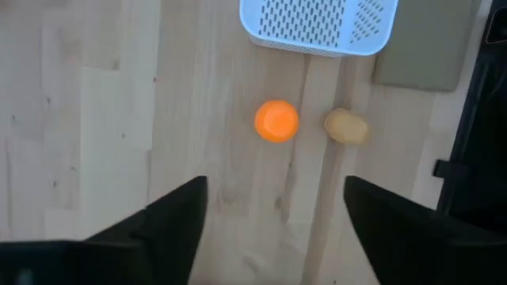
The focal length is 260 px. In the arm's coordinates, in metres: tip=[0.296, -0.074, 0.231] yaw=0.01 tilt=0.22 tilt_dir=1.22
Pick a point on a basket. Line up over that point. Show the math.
Basket: at (328, 28)
Going straight down, the gripper lands at: (249, 134)
Offset right in the image ≈ 0.100 m
Offset up in the image ≈ 0.137 m
Image right, in the arm's axes = (cos(yaw), sin(yaw)) = (cos(0.01), sin(0.01)) = (1.000, 0.010)
Image up, in the arm's axes = (-sin(yaw), cos(yaw)) = (-0.010, 1.000)
Move = offset right × image right + offset up × image up = 0.100 × (1.000, 0.010) + 0.137 × (-0.010, 1.000) = (0.099, 0.138) m
Goal = tip + move = (0.296, -0.074) + (0.099, 0.138) = (0.395, 0.064) m
Length of the move = √(0.099² + 0.138²) = 0.170 m
Lined up before moving (within 0.02 m)? 0.170 ≥ 0.02, so no
